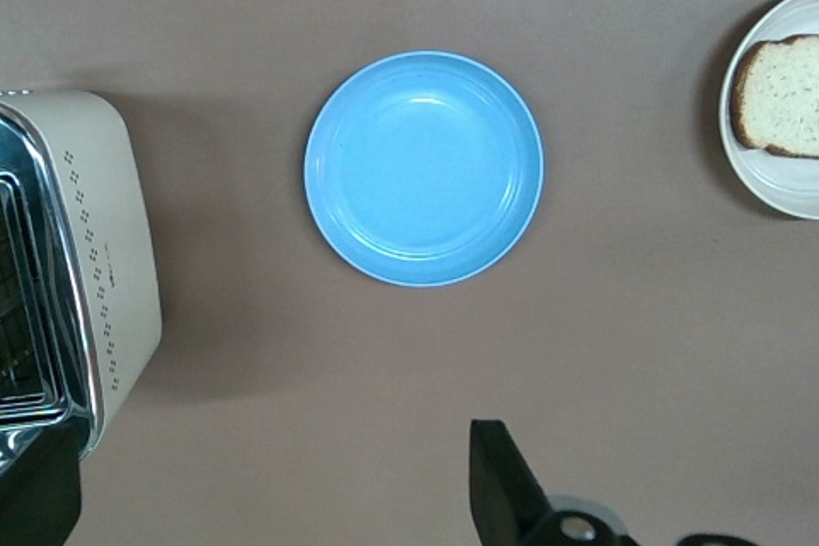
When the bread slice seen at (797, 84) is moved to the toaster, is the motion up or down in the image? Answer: down
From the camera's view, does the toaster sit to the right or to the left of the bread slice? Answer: left
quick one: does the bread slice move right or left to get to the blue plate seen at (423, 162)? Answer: left
